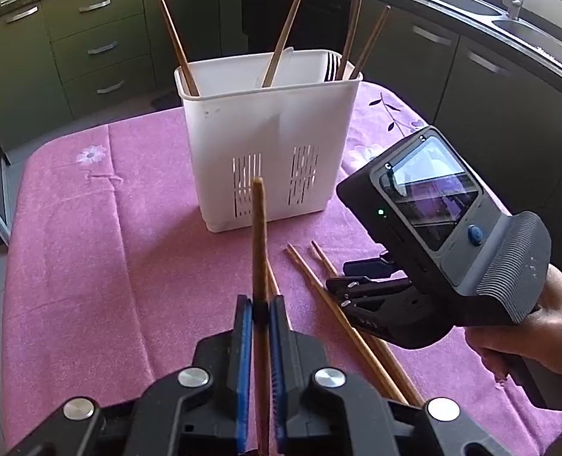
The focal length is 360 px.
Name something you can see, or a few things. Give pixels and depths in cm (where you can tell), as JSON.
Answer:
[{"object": "wooden chopstick", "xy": [258, 239]}, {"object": "white slotted utensil basket", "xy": [268, 145], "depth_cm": 28.9}, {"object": "sink", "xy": [539, 38], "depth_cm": 86.9}]

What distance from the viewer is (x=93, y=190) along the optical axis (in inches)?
15.36

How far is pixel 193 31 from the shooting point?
5.370ft

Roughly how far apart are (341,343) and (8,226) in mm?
1449

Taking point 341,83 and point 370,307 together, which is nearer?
point 370,307

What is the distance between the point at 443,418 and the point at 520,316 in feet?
0.400

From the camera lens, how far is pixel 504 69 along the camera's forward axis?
2.337ft

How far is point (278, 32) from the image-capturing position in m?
1.338

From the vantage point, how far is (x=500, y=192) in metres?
0.899

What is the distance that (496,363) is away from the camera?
0.204m

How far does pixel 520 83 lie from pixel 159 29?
1566 mm

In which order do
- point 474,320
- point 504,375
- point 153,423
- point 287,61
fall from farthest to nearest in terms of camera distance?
point 287,61, point 504,375, point 474,320, point 153,423

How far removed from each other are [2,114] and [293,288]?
1.717 m

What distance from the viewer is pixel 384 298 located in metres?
0.227

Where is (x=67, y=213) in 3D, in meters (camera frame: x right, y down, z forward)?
(-0.243, -0.016, 0.365)

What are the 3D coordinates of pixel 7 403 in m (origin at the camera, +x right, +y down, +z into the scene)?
(-0.233, 0.155, 0.222)

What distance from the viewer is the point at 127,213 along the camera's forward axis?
37.0cm

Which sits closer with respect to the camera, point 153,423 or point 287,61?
point 153,423
